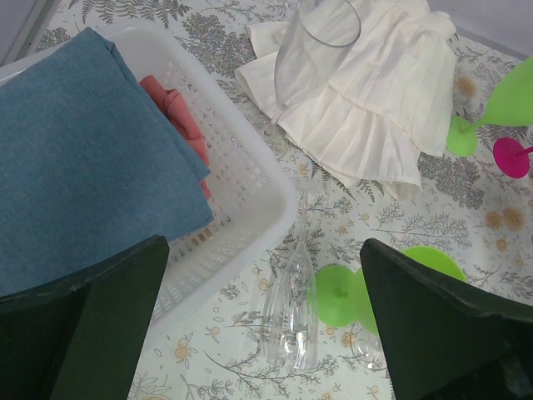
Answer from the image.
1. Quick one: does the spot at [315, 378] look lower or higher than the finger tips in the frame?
lower
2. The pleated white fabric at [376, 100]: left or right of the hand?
right
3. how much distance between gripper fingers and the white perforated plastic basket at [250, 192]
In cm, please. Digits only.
20.0
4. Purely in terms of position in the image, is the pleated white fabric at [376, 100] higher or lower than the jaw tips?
higher
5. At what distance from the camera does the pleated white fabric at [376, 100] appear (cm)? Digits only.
44.0
